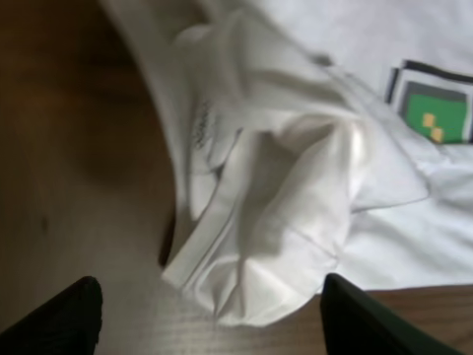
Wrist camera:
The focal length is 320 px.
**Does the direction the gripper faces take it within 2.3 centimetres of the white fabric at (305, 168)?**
no

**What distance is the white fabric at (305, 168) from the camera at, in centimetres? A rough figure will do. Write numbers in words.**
sixteen centimetres

